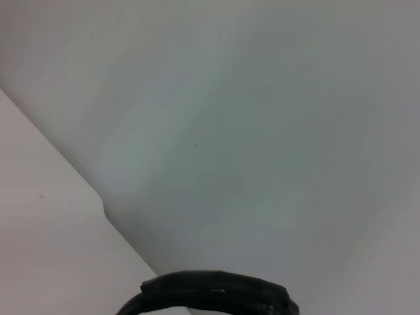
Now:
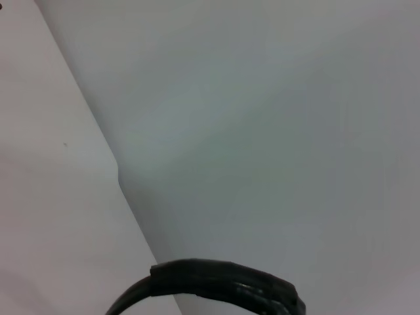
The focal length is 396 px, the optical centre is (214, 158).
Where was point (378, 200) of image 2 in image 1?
[343, 150]
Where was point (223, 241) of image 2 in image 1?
[218, 240]
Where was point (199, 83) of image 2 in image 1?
[151, 100]
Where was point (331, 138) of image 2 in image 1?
[282, 107]
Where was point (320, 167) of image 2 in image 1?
[281, 139]
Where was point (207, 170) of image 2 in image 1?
[183, 178]
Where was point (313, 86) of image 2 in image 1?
[250, 64]
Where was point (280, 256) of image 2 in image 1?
[272, 236]
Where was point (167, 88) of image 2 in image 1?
[125, 115]
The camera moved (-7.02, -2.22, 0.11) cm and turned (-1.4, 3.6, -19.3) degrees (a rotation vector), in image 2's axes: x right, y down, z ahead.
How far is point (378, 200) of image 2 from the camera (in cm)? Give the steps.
Same point in image 1: (343, 150)
Lens distortion: small
With the camera's turn undone = (343, 150) rotated by (1.4, -3.6, 19.3) degrees = (313, 179)
Shift in x = 313 - 378 = -65 px
Pixels from centre = 313 - 214 = 99 px
Depth = (focal length × move right - pixels from centre × move ahead) / shift = (396 × (-7.02) - 99 × 0.11) / (-65) = (-2779.92 - 10.89) / (-65) = -2790.81 / (-65) = 42.9 cm
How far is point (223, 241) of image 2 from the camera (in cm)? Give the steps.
Same point in image 1: (218, 240)
Lens distortion: small
With the camera's turn undone = (218, 240) rotated by (1.4, -3.6, 19.3) degrees = (168, 223)
Shift in x = 168 - 223 = -55 px
Pixels from centre = 168 - 214 = -46 px
Depth = (focal length × move right - pixels from centre × move ahead) / shift = (396 × (-7.02) - (-46) × 0.11) / (-55) = (-2779.92 - (-5.06)) / (-55) = -2774.86 / (-55) = 50.5 cm
